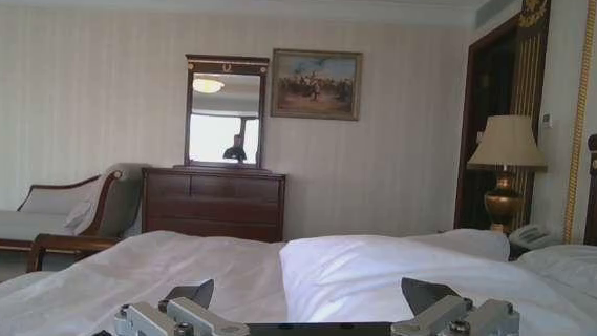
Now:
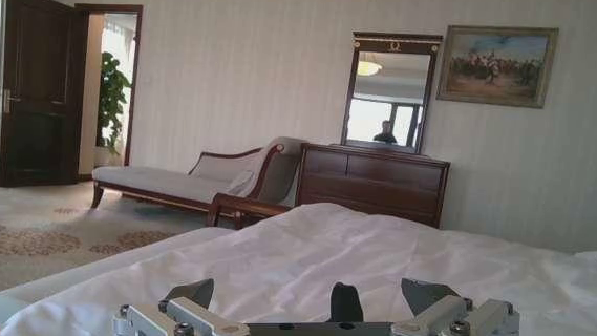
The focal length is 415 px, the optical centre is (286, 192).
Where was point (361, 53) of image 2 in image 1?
[195, 74]
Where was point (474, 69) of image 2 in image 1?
[300, 88]
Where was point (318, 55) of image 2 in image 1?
[152, 77]
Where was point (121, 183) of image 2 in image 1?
out of view
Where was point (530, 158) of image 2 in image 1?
[353, 164]
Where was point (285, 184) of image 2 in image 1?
[130, 210]
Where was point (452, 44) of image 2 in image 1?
[278, 66]
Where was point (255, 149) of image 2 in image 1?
[93, 177]
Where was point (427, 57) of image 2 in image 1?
[257, 77]
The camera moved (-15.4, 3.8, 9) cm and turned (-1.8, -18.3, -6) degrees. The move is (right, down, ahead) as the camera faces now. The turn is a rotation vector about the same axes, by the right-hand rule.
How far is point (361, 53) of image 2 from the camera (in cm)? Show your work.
In image 1: (195, 74)
Lens distortion: small
Without the rotation = (195, 74) rotated by (1.8, 18.3, 6) degrees = (342, 59)
Parallax in x = 342 − 361 = -19 px
Pixels from centre = 342 − 286 = 56 px
Depth = (focal length × move right − pixels from centre × move ahead) / parallax = (415 × (-15.4) − 56 × 9) / (-19) = (-6391 − 504) / (-19) = -6895 / (-19) = 362.9 cm
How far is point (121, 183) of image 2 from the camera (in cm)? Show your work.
In image 1: out of view, so can't triangulate
Estimated depth ≈ 365.5 cm
